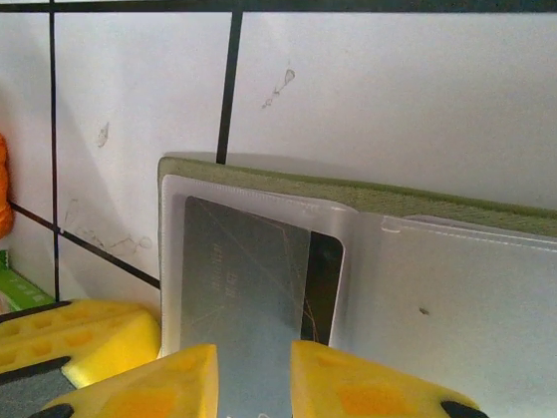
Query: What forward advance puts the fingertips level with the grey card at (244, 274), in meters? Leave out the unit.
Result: 0.026
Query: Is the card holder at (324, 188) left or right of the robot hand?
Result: right
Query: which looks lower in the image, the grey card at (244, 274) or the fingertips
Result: The fingertips
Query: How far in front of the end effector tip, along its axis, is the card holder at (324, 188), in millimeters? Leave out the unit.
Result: 26
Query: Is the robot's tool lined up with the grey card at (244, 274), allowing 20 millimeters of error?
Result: Yes
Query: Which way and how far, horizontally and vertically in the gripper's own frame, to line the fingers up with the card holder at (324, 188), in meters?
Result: right: 0.019, then up: 0.034
